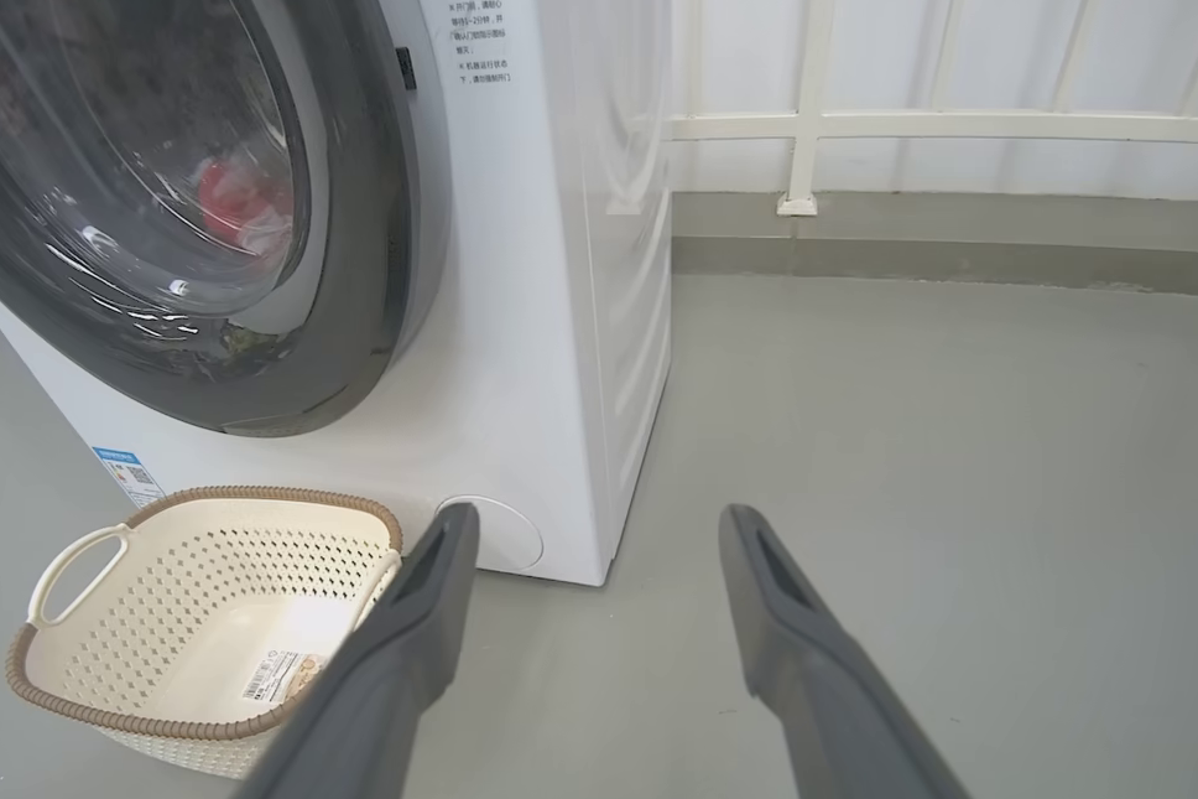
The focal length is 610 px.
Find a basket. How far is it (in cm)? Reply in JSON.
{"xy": [180, 654], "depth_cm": 58.1}
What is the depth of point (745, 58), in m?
0.968
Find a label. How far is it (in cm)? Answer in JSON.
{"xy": [285, 669], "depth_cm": 55.8}
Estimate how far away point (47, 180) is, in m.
0.462
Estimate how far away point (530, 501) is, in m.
0.521
